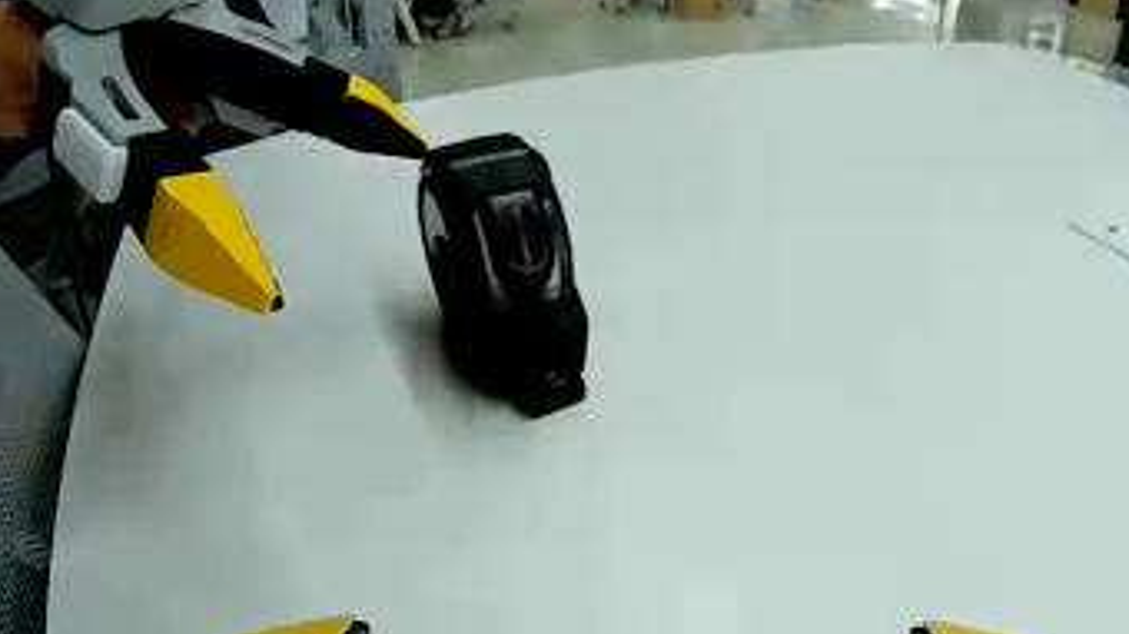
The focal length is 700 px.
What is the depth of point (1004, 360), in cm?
28.7
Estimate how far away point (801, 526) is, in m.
0.213
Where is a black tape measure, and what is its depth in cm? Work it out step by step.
Location: (486, 194)
Edges: (474, 142), (536, 414)
Apparent size = √((536 − 474)² + (414 − 142)²) = 279 px
Physical size ≈ 10.5 cm
Distance = focal length × physical size / apparent size = 700 × 10.5 / 279 = 26.3 cm
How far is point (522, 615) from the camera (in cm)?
18.3
